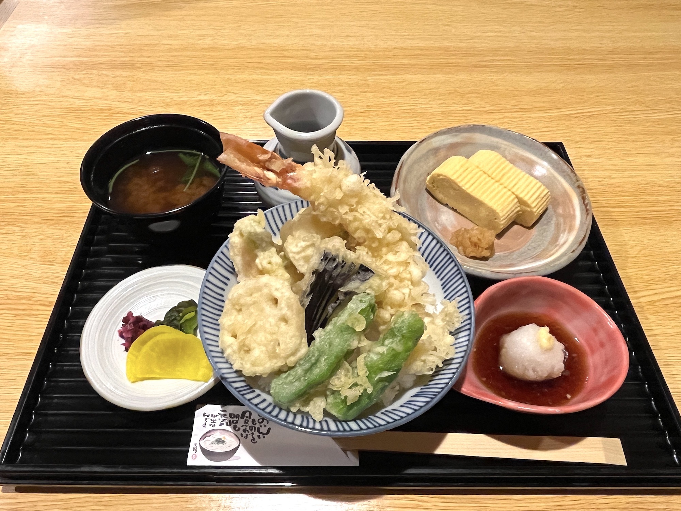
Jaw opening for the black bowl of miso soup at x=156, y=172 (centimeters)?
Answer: 9.3 cm.
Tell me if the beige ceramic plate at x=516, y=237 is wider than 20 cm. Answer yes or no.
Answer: No.
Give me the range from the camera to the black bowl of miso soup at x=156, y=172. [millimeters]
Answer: 328 mm.
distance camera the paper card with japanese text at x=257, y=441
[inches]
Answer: 10.1 in.
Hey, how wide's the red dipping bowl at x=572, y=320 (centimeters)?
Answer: 9.5 cm.
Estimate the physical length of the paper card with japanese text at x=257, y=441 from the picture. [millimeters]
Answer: 87 mm.
